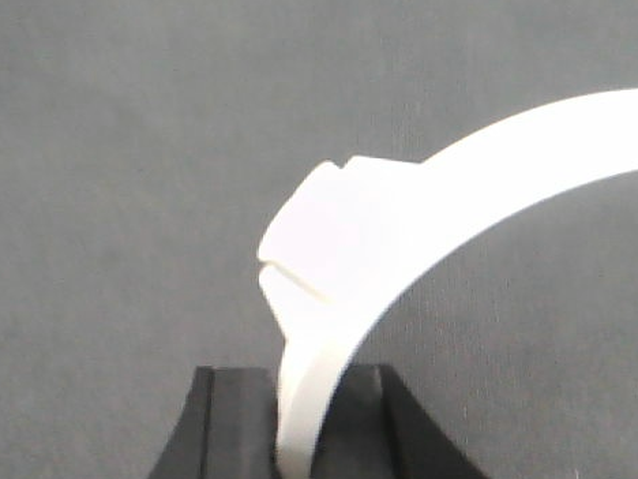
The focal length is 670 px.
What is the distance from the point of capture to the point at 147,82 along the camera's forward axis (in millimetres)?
520

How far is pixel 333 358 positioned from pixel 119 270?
0.35m

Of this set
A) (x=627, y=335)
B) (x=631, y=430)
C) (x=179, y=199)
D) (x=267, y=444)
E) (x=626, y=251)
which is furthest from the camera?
(x=179, y=199)

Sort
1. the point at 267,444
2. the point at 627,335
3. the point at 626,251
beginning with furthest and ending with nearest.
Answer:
the point at 626,251 → the point at 627,335 → the point at 267,444

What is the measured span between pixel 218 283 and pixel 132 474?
4.70 inches

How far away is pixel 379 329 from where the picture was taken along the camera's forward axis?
0.39 m

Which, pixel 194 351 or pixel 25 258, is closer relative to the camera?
pixel 194 351

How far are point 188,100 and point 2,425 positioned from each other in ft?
0.85

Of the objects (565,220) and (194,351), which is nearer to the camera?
(194,351)

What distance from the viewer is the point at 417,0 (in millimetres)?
557

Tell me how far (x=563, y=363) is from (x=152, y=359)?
0.749 feet

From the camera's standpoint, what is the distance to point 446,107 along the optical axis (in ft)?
1.61

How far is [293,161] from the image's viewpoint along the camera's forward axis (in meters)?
0.47

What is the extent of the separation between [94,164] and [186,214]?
0.09m

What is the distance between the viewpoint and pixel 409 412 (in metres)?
0.10

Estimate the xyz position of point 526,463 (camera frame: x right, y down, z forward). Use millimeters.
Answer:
(104, 112, 346)

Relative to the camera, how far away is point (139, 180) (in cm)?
46.2

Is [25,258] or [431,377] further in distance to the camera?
[25,258]

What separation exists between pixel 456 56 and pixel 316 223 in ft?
1.47

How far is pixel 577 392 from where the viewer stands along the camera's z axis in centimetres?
36.5

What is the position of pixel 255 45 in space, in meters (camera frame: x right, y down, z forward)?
(-0.051, -0.155, 0.538)

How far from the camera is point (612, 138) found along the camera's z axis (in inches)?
3.71

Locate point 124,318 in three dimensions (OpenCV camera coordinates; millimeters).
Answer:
(-116, 47, 401)
